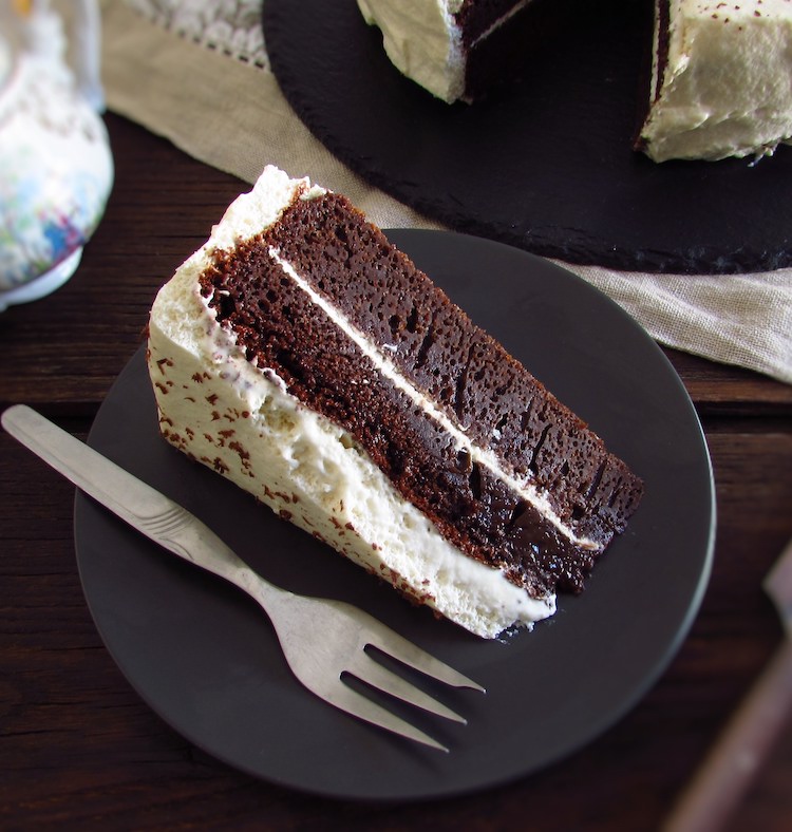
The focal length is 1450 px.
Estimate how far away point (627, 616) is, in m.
0.436
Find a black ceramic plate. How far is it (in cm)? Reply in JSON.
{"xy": [519, 674], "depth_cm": 43.4}
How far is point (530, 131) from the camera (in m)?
0.609
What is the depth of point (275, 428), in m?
0.454
